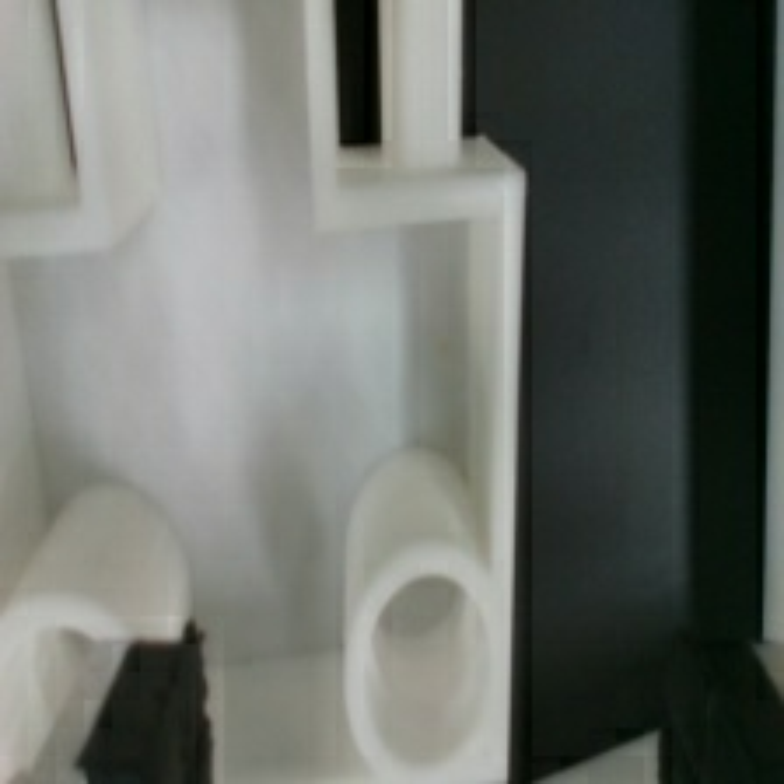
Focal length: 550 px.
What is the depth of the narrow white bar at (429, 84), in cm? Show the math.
Real span ~ 1.4 cm
Edge pixels: (383, 84), (460, 84)
Span in pixels = 460 - 383 = 77 px
Distance from the camera = focal length * real span / span in pixels = 550 * 1.4 / 77 = 10.0 cm
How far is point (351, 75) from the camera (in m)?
0.113
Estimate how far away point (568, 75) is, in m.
0.117
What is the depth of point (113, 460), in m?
0.122
